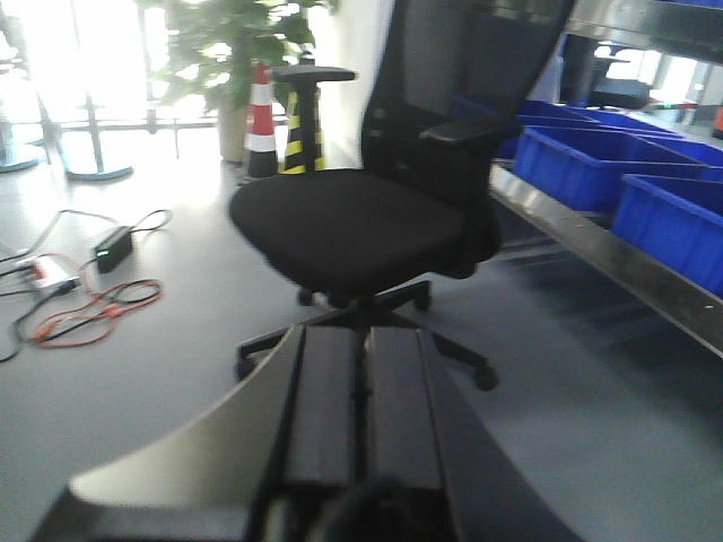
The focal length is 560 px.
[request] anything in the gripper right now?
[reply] No, nothing visible
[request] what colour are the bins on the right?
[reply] Blue
[request] I need to know if the surface at <275, 501> is closer than 0.03m to the camera. True or false?
[reply] False.
[request] What's the difference between how far the leafy plant at <237, 34> is and how far the surface at <287, 208> is from the camera? No need to be exact.
[reply] 1.2m.
[request] How far does the camera sit from the striped cone at <263, 125>? No need to be exact.
[reply] 2.5m.
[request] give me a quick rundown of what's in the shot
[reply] An office chair stands on a grey floor, with bins on a metal rack to the right, cables on the floor to the left, and a potted plant and striped safety markers behind it.
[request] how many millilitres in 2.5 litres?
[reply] 2.5 litres is 2500 millilitres.
